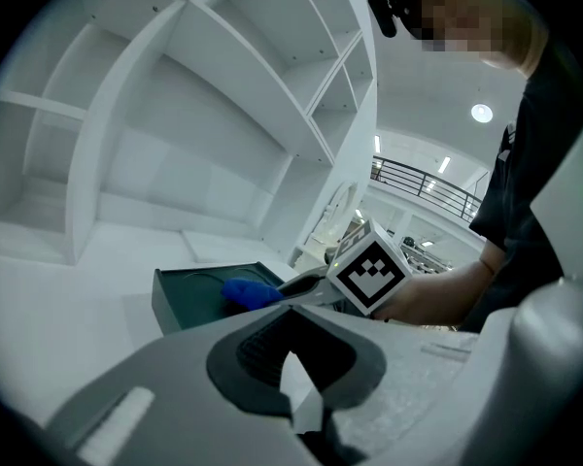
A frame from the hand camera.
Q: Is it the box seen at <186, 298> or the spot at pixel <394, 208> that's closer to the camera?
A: The box seen at <186, 298>.
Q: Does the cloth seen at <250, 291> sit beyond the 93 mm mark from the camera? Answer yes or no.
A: Yes.
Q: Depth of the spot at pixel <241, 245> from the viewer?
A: Roughly 613 mm.
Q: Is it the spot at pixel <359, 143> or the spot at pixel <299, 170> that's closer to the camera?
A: The spot at pixel <299, 170>.
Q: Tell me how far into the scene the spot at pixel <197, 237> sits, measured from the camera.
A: Roughly 467 mm.
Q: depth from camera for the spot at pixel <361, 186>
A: Roughly 1909 mm.
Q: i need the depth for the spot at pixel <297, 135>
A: Roughly 482 mm.
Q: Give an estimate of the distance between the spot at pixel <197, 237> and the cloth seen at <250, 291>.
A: Roughly 390 mm.
